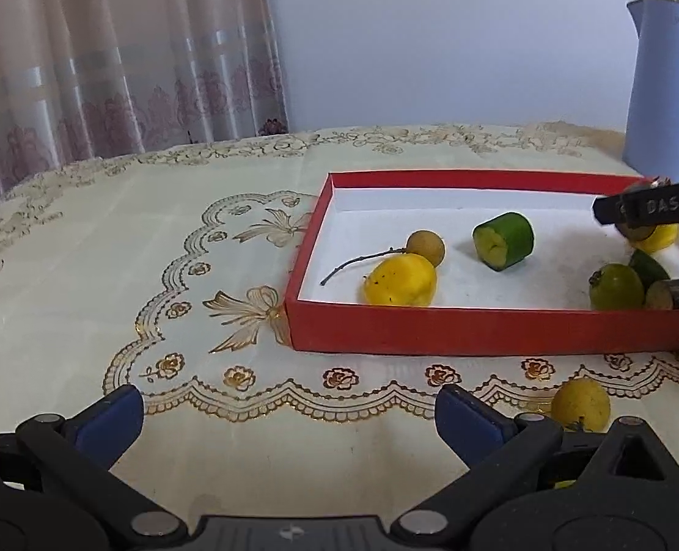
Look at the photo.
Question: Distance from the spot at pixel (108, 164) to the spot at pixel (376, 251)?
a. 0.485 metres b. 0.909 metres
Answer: a

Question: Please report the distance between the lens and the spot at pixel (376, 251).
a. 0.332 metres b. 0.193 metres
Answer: a

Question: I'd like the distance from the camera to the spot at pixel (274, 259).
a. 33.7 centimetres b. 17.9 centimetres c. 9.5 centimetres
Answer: a

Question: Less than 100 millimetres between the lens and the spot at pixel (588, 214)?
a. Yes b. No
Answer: b

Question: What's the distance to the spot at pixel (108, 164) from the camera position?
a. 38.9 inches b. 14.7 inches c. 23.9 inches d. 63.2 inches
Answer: c

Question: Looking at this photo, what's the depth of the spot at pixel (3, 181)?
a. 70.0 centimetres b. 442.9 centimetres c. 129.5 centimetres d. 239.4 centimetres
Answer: a

